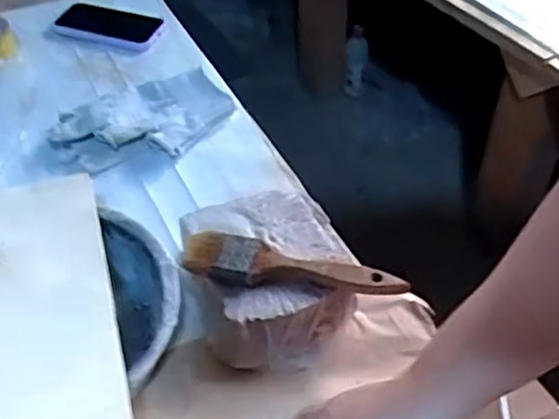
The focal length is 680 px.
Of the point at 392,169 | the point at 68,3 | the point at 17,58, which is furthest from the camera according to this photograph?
the point at 392,169

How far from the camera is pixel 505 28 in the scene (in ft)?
4.026

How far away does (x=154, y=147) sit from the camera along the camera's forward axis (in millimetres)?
763

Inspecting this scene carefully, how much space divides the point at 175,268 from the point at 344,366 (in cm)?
16.0

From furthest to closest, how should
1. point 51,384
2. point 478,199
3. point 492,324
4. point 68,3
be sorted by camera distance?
point 478,199 > point 68,3 > point 51,384 > point 492,324

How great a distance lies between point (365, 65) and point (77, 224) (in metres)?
1.547

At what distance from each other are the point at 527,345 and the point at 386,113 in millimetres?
1507

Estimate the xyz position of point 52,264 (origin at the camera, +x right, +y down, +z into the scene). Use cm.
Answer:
(-18.6, 4.5, 54.9)

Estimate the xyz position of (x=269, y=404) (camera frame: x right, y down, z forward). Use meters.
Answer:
(-0.008, 0.154, 0.540)

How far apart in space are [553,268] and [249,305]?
0.777 feet

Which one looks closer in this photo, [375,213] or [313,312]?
[313,312]

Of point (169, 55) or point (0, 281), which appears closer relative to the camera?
point (0, 281)

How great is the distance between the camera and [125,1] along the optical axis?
3.532 ft

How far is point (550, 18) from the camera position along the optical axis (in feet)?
4.504

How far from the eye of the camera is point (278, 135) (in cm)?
185.3

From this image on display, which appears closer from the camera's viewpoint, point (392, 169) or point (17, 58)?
point (17, 58)

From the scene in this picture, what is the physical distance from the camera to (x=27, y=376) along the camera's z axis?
47.4 cm

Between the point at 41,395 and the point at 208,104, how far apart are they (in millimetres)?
440

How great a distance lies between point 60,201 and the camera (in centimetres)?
59.9

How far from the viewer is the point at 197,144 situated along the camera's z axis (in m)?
0.777

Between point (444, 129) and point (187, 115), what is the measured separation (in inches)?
42.40

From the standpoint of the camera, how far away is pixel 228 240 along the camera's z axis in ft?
1.837

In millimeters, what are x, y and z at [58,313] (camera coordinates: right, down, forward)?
(-170, 80, 514)
